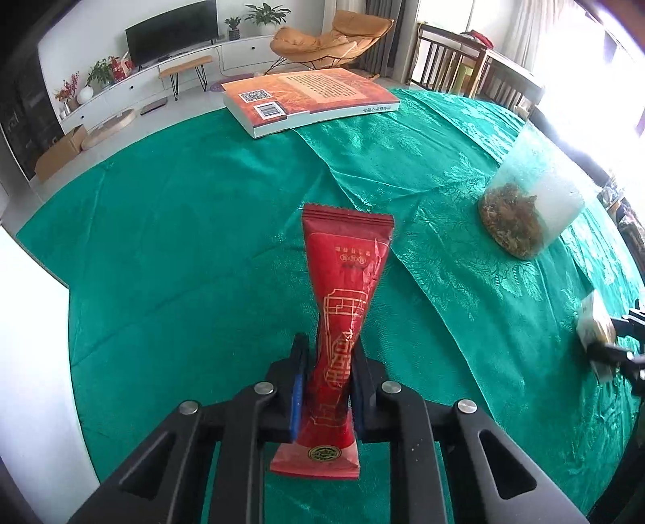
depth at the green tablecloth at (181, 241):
15 centimetres
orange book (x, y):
(306, 96)
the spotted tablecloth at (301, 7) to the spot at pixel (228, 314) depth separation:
not found
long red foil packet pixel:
(343, 306)
